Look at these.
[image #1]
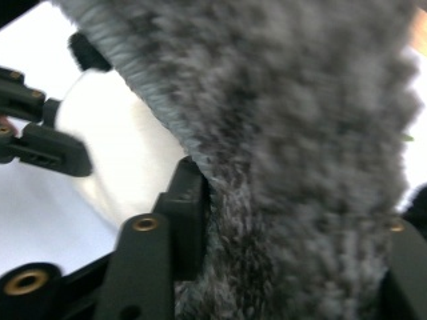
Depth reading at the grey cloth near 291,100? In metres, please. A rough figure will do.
0.06

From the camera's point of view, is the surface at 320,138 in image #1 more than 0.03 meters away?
yes

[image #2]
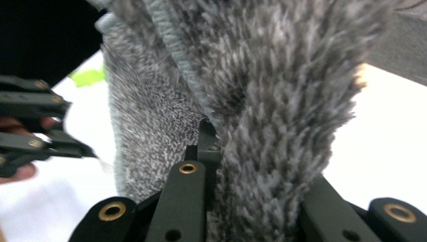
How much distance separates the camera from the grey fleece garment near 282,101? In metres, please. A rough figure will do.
0.06

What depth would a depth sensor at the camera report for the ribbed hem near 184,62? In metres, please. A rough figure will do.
0.08

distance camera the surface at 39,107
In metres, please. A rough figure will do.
0.17

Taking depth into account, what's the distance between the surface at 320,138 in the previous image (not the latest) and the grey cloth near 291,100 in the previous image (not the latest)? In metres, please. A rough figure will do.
0.01

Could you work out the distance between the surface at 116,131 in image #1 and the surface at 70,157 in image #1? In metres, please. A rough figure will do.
0.03

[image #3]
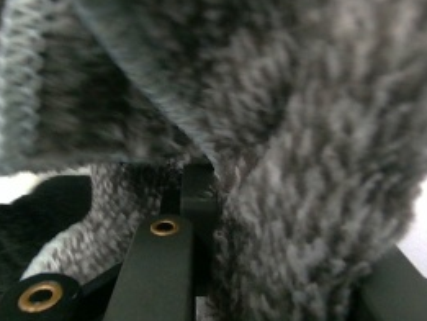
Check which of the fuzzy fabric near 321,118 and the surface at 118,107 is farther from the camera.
surface at 118,107

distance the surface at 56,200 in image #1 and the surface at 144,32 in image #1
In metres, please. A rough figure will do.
0.24

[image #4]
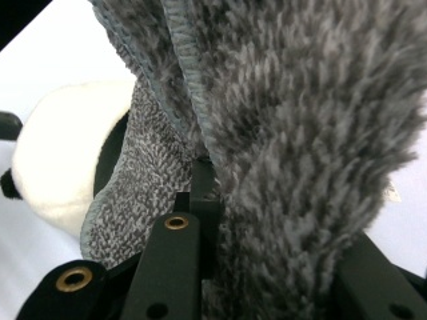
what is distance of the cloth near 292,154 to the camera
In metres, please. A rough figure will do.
0.06

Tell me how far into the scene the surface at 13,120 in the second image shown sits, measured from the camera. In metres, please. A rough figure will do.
0.18

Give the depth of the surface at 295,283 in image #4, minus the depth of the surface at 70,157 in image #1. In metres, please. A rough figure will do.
-0.10

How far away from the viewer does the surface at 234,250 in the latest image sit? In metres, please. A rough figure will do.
0.08

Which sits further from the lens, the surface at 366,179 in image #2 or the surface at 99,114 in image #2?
surface at 99,114 in image #2

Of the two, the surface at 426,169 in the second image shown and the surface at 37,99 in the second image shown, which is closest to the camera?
surface at 37,99 in the second image shown

